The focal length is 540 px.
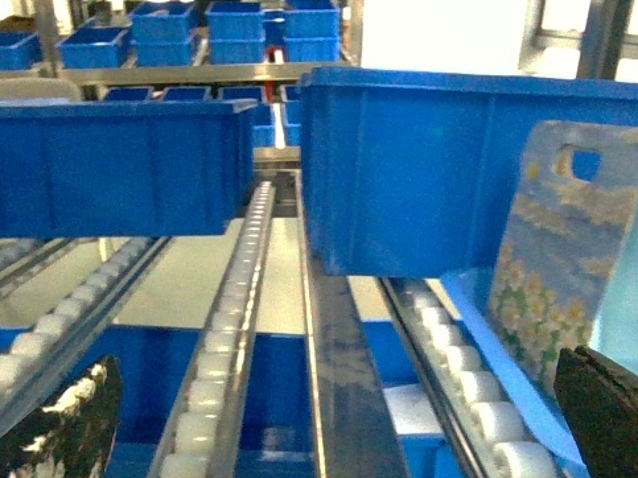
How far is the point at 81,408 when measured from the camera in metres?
0.080

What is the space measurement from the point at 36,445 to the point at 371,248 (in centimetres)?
39.3

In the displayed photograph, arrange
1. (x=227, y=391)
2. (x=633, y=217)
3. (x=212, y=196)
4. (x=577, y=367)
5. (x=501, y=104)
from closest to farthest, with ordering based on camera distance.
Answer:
(x=577, y=367), (x=633, y=217), (x=227, y=391), (x=501, y=104), (x=212, y=196)

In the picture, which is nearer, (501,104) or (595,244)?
(595,244)

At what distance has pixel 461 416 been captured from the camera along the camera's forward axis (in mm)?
313

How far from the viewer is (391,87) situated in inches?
16.17

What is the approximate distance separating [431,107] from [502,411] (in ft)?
0.768

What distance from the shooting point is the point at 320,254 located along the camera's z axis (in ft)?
1.578

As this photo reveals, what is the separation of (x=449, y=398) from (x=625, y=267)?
12.7cm

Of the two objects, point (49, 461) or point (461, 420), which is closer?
point (49, 461)

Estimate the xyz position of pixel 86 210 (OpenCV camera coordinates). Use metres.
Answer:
(-0.295, -0.036, 0.667)

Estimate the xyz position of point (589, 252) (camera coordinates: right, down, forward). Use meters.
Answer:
(0.148, 0.008, 0.297)

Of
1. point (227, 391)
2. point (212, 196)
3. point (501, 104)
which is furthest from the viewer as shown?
point (212, 196)

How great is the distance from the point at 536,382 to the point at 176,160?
492 mm

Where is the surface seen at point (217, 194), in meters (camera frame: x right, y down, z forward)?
(-0.130, -0.057, 0.682)

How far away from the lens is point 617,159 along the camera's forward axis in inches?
11.30

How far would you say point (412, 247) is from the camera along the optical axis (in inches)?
17.94

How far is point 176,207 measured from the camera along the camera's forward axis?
26.74 inches

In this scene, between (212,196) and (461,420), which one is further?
(212,196)

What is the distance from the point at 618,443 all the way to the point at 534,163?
0.306m

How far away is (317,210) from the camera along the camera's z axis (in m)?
0.477

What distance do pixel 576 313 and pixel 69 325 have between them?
0.390m

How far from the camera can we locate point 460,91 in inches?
16.35
